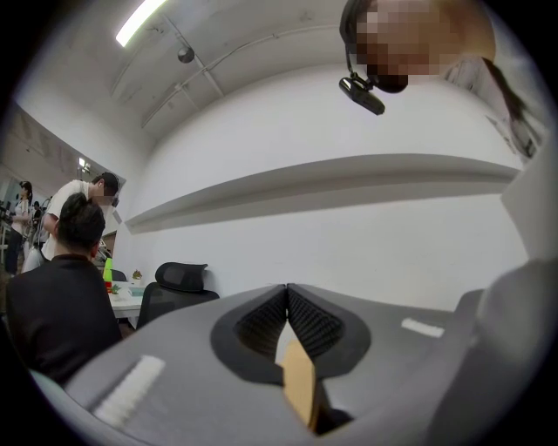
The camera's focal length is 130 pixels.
<question>How far away from the viewer does the point at (391, 253) sit? Tell me briefly.</question>
<answer>44.2 centimeters from the camera.</answer>
<question>Find the depth of the point at (304, 183). Tell me briefly.</question>
<answer>64.4 centimeters.</answer>
<question>What's the straight distance from the point at (289, 226) over to the point at (391, 253)? Answer in a sentence.</question>
<answer>They're about 46.2 centimeters apart.</answer>
<question>Estimate the distance between the camera and the point at (391, 256). Tell me briefly.</question>
<answer>43.8 centimeters from the camera.</answer>
<question>Along the viewing direction, how far away is the point at (207, 246)? Tell me briefly.</question>
<answer>73.5 centimeters.</answer>
